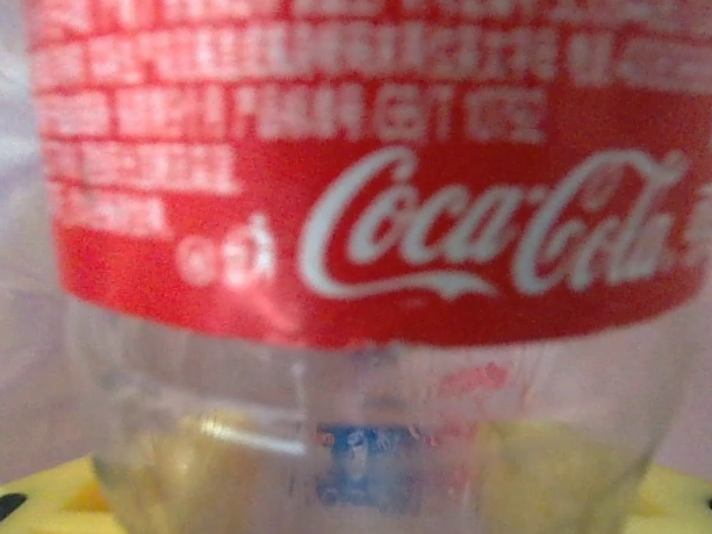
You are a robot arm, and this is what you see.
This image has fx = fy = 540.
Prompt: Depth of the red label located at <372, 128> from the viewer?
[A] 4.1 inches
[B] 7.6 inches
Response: [A] 4.1 inches

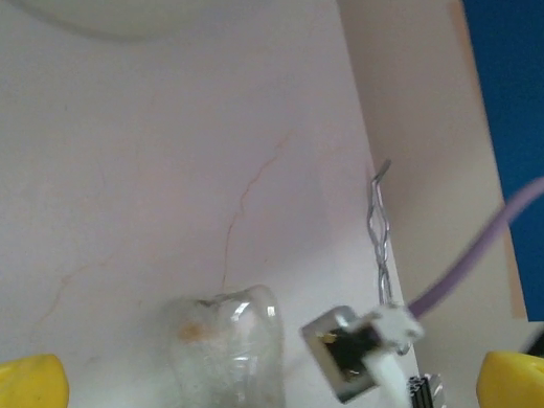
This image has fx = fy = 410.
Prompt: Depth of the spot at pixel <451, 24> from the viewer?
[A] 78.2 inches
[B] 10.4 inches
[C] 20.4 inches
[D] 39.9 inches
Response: [C] 20.4 inches

